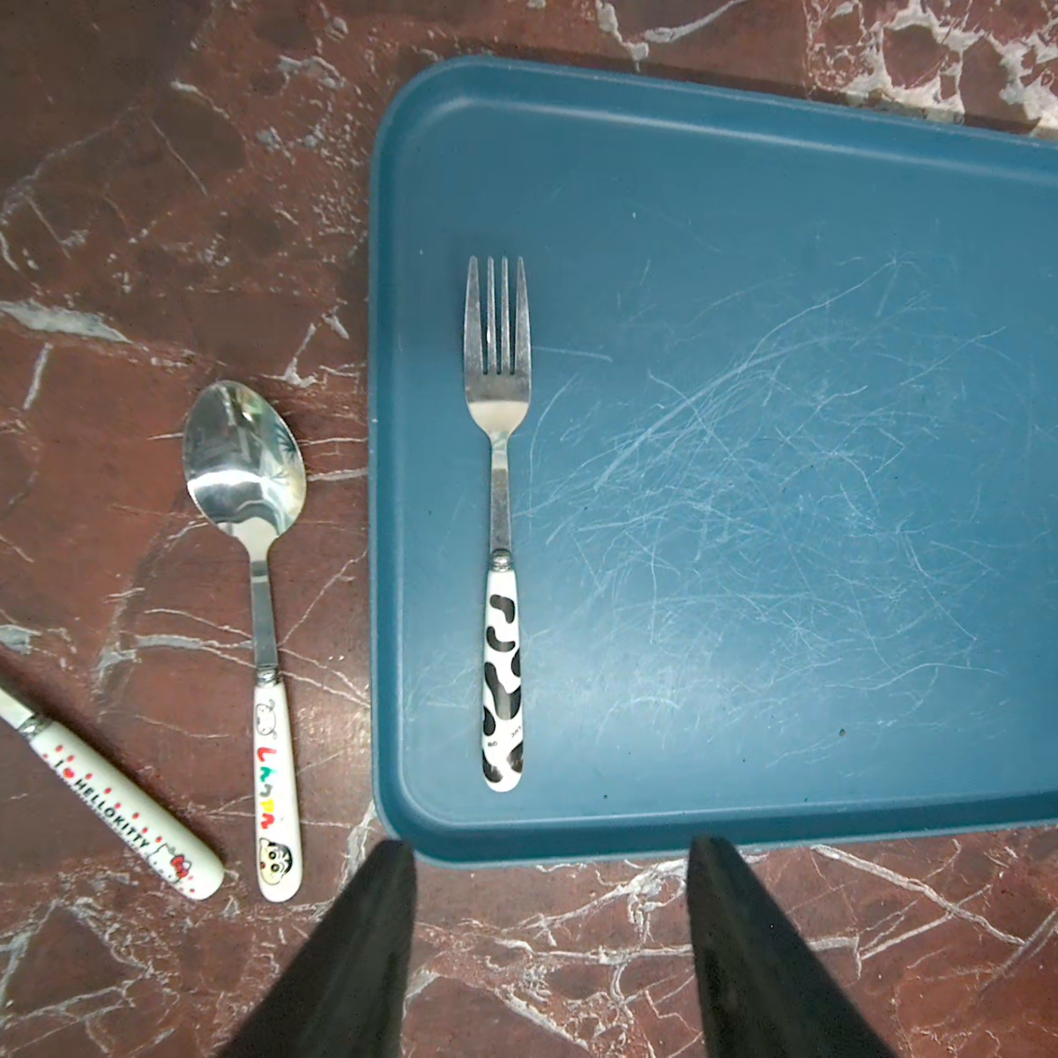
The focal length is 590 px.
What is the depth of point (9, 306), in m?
0.19
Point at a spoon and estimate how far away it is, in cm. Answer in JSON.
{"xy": [242, 457], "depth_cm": 18.9}
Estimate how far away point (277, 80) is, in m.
0.19
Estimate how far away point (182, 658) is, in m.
0.22
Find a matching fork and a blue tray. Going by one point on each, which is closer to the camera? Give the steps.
Matching fork: at (495, 339), depth ≈ 20.5 cm
Blue tray: at (882, 450), depth ≈ 24.0 cm
Compare the depths: 20.5 < 24.0
Closer: matching fork
